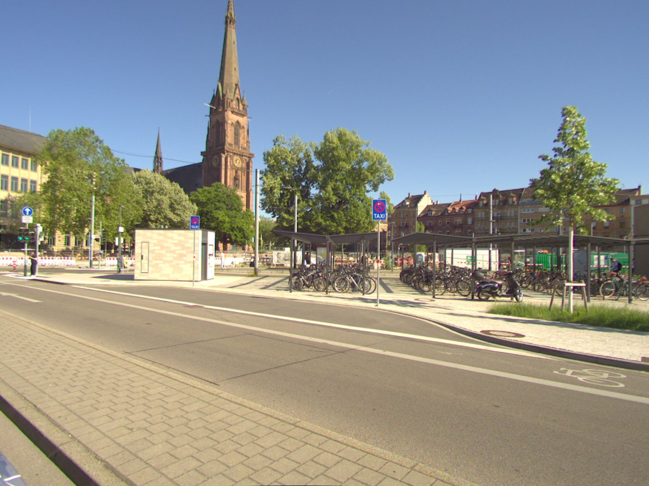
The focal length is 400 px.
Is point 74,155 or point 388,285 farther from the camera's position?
point 74,155

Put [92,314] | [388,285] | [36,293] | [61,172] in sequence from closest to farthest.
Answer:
[92,314]
[36,293]
[388,285]
[61,172]

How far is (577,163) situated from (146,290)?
16.4 meters

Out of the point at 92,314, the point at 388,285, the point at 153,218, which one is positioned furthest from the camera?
the point at 153,218

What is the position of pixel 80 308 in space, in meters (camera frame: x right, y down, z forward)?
(-6.79, 1.77, 10.85)

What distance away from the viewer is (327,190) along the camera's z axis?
189 ft

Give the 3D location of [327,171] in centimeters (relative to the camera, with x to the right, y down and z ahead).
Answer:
(49, -1087, 6293)

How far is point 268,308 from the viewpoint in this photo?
11.8 metres

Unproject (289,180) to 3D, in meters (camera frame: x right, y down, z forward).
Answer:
(-5.49, -9.36, 61.68)

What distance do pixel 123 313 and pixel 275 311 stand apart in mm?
3983

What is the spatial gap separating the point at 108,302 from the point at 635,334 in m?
13.8

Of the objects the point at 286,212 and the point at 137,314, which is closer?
the point at 137,314

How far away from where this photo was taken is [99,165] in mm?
60349

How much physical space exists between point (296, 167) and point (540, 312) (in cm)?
6024

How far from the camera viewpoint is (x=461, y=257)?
47.5m

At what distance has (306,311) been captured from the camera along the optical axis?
11378 millimetres

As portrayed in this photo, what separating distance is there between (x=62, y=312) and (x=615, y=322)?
13.6 metres

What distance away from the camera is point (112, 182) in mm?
61072

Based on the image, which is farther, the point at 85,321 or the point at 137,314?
the point at 137,314

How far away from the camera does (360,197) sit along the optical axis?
202 ft

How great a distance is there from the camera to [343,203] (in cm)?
6418

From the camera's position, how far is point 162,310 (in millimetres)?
10918

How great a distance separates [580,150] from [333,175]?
164ft
